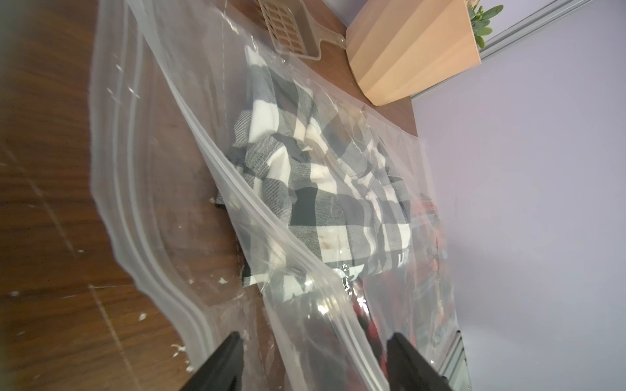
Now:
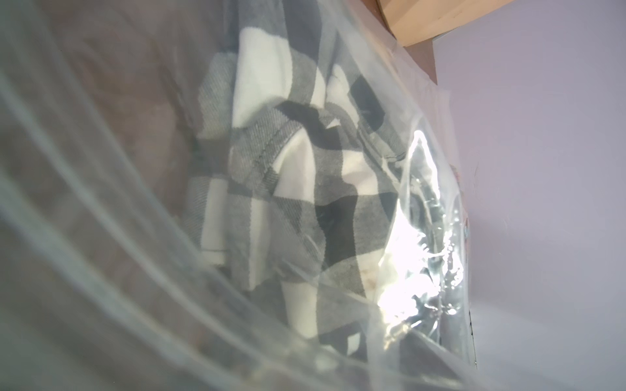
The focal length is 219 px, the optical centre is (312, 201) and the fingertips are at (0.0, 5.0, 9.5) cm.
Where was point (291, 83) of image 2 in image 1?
[278, 124]
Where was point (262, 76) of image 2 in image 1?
[263, 120]
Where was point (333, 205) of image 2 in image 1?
[299, 190]
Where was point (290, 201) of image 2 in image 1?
[274, 180]
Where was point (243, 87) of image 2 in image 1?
[254, 125]
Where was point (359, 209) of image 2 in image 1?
[320, 198]
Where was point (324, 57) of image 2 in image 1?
[303, 113]
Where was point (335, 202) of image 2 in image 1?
[301, 189]
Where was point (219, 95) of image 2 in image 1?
[243, 128]
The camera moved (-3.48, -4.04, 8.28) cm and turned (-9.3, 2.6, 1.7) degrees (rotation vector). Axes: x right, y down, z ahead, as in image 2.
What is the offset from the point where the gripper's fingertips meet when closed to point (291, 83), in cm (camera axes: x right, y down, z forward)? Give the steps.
Match in image 1: (278, 124)
Lens distortion: small
Corrected for the turn = (278, 124) rotated by (9.3, -2.6, -1.7) degrees = (262, 82)
Shift in x = 262 − 291 = -29 px
Pixels from centre = 262 − 312 = -50 px
Depth = (focal length × move right − pixels from centre × move ahead) ÷ shift = (219 × (-3.48) − (-50) × 8.28) ÷ (-29) = (-762.12 − (-414)) ÷ (-29) = -348.12 ÷ (-29) = 12.0 cm
Right of the camera ≈ -1.1 cm
Down from the camera ≈ -6.0 cm
From the fingertips = (right, down, depth) − fingertips = (-1.1, -6.0, 12.0) − (0.0, 5.0, 9.5) = (-1.1, -11.0, 2.5) cm
Between the fingers? no
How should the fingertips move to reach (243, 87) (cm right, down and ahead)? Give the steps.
Match in image 1: (254, 125)
Lens distortion: small
Corrected for the turn = (254, 125) rotated by (9.3, -2.6, -1.7) degrees = (235, 83)
Shift in x = 235 − 243 = -8 px, too small to triangulate
Estimated depth ≈ 10.5 cm
Right of the camera ≈ -3.3 cm
Down from the camera ≈ -5.1 cm
From the fingertips = (right, down, depth) − fingertips = (-3.3, -5.1, 10.5) − (0.0, 5.0, 9.5) = (-3.3, -10.1, 1.0) cm
Between the fingers? no
